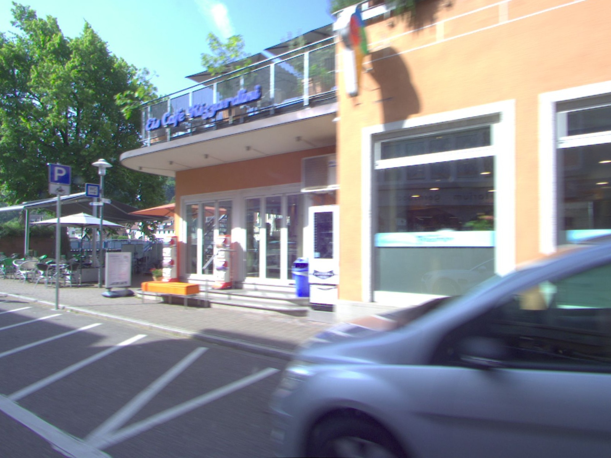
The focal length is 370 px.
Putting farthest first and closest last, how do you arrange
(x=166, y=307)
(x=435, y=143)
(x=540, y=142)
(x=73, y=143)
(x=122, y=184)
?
(x=122, y=184), (x=73, y=143), (x=166, y=307), (x=435, y=143), (x=540, y=142)

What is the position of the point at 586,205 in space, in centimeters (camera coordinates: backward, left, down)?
(-1000, -757, -61)

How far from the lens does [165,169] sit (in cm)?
1067

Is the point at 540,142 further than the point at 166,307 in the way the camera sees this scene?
No

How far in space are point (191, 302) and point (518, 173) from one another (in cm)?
704

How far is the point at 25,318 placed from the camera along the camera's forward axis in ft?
23.7

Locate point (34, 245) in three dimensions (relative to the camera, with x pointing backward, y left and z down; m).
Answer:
(-23.61, 16.91, 0.97)

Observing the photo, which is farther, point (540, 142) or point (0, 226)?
point (0, 226)

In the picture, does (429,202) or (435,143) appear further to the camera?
(429,202)

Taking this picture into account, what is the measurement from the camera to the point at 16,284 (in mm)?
12767

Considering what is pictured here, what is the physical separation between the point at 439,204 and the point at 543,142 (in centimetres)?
713

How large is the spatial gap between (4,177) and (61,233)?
3.87 m

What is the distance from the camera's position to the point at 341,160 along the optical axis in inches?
240

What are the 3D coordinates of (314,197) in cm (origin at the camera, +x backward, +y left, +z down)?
(-805, -18, -65)

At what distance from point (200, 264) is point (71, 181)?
139 inches

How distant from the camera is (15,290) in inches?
430

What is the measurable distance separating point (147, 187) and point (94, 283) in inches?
361

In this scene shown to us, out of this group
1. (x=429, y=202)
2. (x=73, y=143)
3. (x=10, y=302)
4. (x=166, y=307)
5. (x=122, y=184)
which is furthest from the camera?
(x=122, y=184)

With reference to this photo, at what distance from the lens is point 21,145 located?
57.2 feet

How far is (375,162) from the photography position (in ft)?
19.2

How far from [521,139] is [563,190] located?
78cm

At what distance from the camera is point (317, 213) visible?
274 inches

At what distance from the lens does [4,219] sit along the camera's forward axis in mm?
22789
